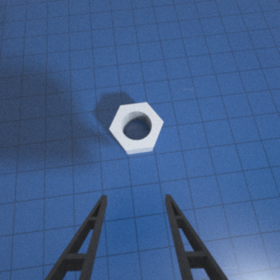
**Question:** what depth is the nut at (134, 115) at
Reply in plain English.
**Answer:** It's about 0.137 meters away.

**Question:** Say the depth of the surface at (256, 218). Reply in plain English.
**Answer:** The camera is 0.128 meters from the surface at (256, 218).

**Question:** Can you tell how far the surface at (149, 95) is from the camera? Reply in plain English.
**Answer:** Roughly 0.156 meters from the viewpoint.

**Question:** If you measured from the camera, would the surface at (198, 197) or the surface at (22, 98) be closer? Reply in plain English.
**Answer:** Looks like the surface at (198, 197).

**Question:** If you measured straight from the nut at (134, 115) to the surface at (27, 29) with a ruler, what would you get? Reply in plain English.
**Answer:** About 0.165 meters apart.

